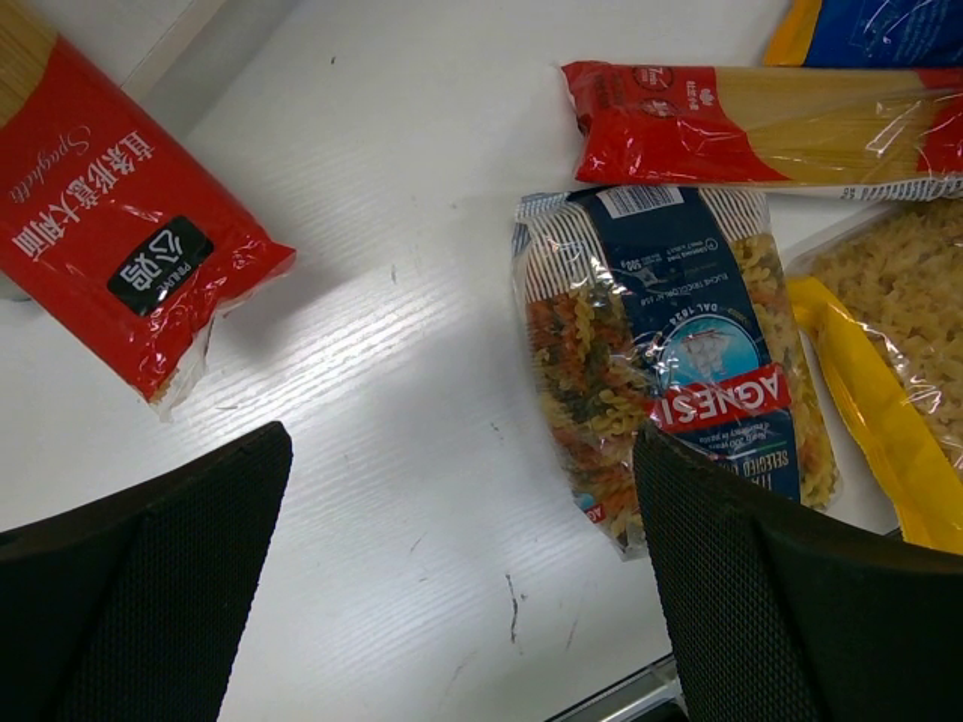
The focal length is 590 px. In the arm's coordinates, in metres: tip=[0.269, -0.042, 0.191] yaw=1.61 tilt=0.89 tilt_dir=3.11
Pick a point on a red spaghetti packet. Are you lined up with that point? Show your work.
Red spaghetti packet: at (122, 236)
Going straight down, the gripper lands at: (444, 397)
Error right in the picture ≈ -0.125 m
Error up in the picture ≈ 0.065 m
Picture right, in the arm's axes = (cos(yaw), sin(yaw)) = (cos(1.61), sin(1.61)) = (-0.039, 0.999)
Picture up, in the arm's axes = (-sin(yaw), cos(yaw)) = (-0.999, -0.039)
Move = error right × picture right + error up × picture up = -0.125 × (-0.039, 0.999) + 0.065 × (-0.999, -0.039) = (-0.060, -0.127) m
New position = tip + move = (0.269, -0.042) + (-0.060, -0.127) = (0.209, -0.169) m
Length of the move = √((-0.060)² + (-0.127)²) = 0.140 m
Lined up (within 0.02 m)? 0.140 ≥ 0.02, so no
